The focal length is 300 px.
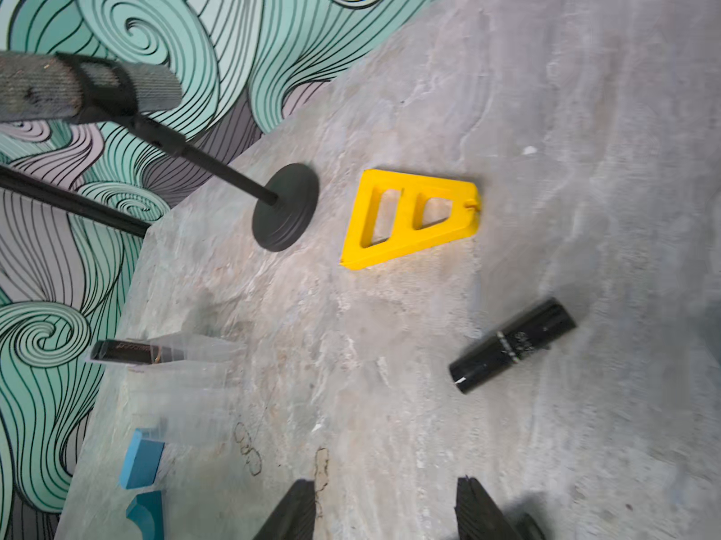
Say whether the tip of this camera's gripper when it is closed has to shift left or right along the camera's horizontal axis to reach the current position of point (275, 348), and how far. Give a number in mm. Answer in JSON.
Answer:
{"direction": "left", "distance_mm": 93}

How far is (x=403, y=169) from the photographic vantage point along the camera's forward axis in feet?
0.85

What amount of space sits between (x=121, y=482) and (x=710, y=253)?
56.6 centimetres

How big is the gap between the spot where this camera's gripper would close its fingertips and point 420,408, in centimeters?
12.8

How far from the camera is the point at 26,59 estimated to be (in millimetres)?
197

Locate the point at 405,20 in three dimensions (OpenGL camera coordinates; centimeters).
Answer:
(4.5, 22.9, -29.4)

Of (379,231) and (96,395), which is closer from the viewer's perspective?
(379,231)

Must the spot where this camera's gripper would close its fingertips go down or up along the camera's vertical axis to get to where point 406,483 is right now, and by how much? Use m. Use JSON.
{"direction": "down", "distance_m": 0.087}

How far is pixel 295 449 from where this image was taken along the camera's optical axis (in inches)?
10.84

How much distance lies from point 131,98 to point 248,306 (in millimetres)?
206

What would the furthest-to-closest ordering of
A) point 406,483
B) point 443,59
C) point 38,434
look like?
point 38,434 → point 443,59 → point 406,483

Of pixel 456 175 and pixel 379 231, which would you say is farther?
pixel 379 231

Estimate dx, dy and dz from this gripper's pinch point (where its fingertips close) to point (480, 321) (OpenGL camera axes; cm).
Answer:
(7.3, 1.8, -10.0)

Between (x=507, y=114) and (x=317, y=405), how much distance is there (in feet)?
0.87

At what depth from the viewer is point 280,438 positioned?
289 millimetres

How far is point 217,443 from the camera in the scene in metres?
0.35

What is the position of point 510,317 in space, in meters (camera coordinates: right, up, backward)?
(0.095, -0.028, -0.185)

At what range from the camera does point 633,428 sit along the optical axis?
0.466 ft

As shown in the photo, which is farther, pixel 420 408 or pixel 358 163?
pixel 358 163

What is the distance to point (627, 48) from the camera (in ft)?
0.56

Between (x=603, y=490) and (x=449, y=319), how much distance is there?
11.2 centimetres

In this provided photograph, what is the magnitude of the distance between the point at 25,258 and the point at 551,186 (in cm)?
85.2

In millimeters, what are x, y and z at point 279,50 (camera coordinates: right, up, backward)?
(-105, 269, -403)

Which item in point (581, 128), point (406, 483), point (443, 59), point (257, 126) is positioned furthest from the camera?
point (257, 126)

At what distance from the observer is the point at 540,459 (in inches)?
6.41

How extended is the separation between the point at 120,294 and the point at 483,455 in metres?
0.82

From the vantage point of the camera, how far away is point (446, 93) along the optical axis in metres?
0.25
